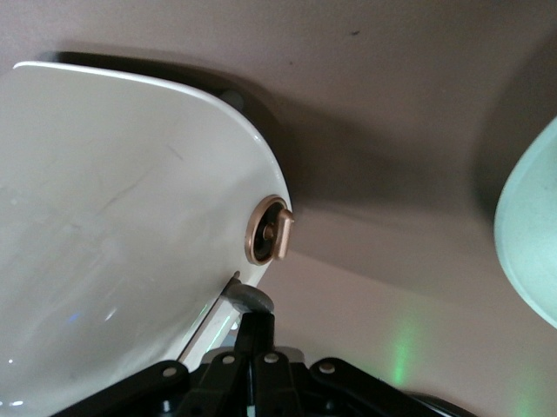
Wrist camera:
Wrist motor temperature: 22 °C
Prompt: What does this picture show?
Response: A black gripper is next to a glossy white object that has a copper-coloured dial on it.

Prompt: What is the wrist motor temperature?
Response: 22 °C

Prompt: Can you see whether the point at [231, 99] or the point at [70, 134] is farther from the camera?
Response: the point at [231, 99]

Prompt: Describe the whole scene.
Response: A shiny white object with a curved edge and a copper-coloured dial fills the left side, on a plain beige-grey surface. A black gripper reaches in from the bottom, close to a rounded grey part. At the right edge is part of a pale green rounded object, and there are faint green patches of light on the surface.

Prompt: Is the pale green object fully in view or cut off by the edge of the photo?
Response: Cut off by the edge

